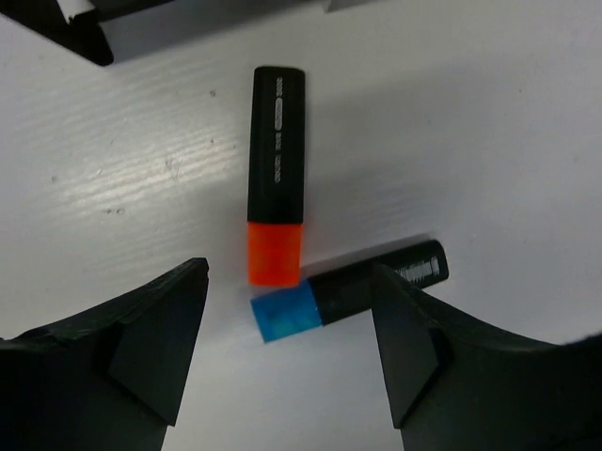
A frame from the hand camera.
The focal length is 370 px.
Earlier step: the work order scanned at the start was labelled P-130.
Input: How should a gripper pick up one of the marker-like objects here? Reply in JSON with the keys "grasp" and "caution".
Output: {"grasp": "close the fingers across the narrow sides of the body, near its middle", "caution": "use gentle force and avoid knocking the other object nearby"}
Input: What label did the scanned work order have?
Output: P-130
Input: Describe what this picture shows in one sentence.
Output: Two dark-bodied highlighters, one with an orange end and one with a blue end, lie on a pale surface between the dark fingers of a gripper.
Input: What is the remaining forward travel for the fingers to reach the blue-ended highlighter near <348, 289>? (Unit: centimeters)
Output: 1.3 cm
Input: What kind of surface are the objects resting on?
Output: A plain, pale grey surface
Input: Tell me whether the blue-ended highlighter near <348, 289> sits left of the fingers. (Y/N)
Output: N
